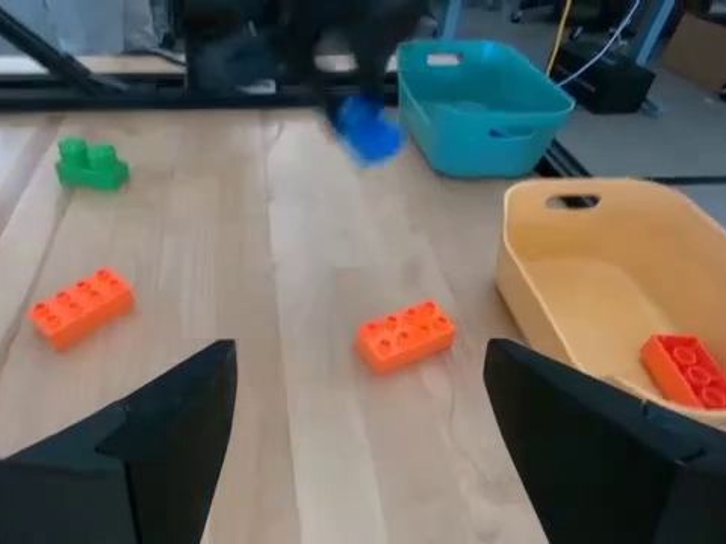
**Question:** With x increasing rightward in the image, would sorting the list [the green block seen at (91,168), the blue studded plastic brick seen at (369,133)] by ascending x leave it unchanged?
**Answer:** yes

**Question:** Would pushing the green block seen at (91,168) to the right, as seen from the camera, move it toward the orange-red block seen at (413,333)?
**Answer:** yes

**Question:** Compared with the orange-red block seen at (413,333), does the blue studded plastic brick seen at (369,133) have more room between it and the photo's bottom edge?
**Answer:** yes

